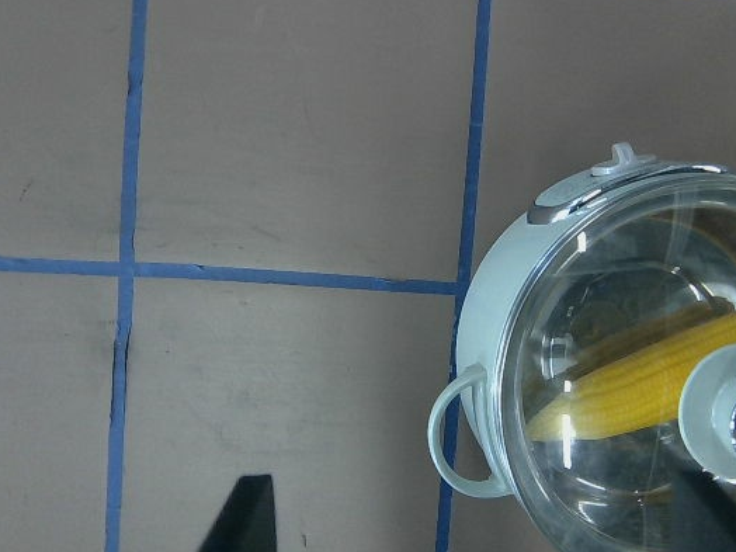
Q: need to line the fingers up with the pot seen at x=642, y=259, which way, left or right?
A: right
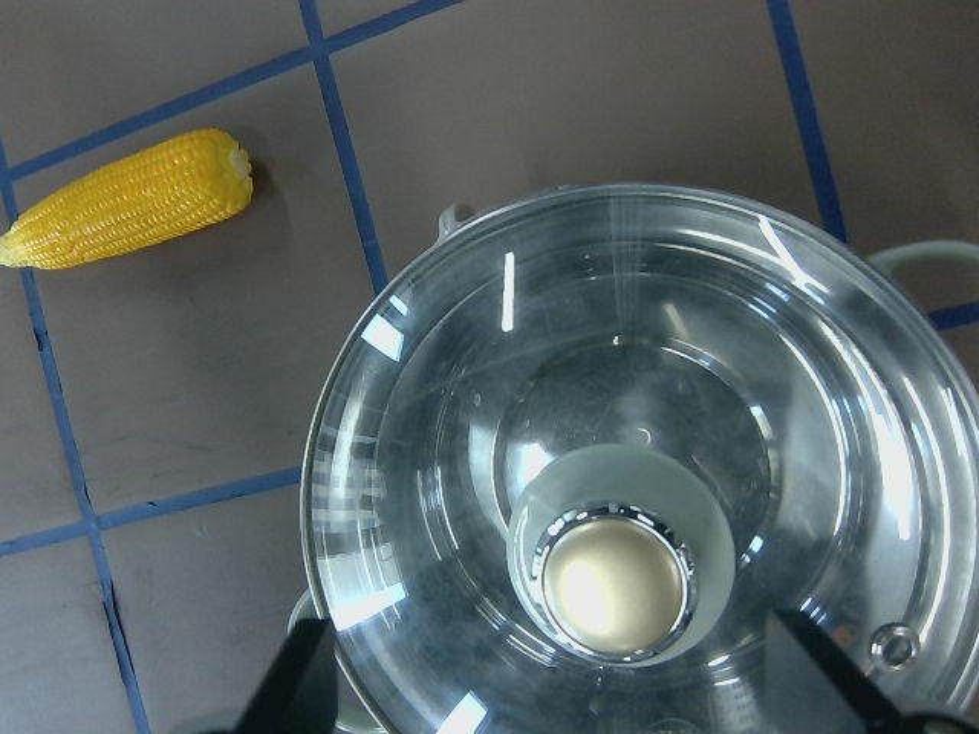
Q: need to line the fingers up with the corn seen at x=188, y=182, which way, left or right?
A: left
